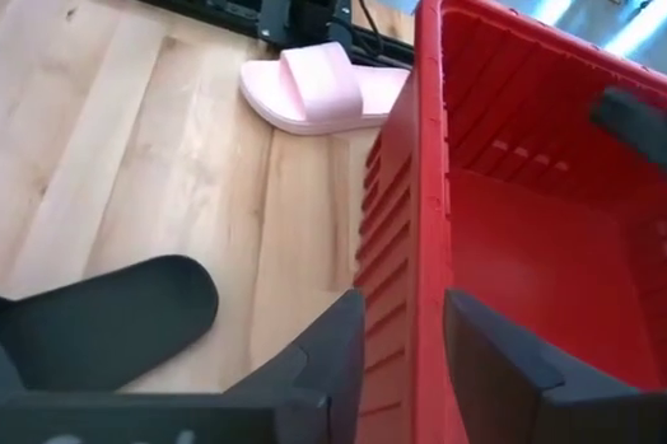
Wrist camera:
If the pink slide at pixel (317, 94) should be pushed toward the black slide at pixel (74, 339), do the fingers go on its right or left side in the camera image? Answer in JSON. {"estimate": "right"}
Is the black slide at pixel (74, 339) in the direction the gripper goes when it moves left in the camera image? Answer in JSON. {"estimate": "yes"}
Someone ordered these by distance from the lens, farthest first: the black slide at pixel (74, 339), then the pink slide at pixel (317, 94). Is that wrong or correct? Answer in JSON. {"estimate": "wrong"}
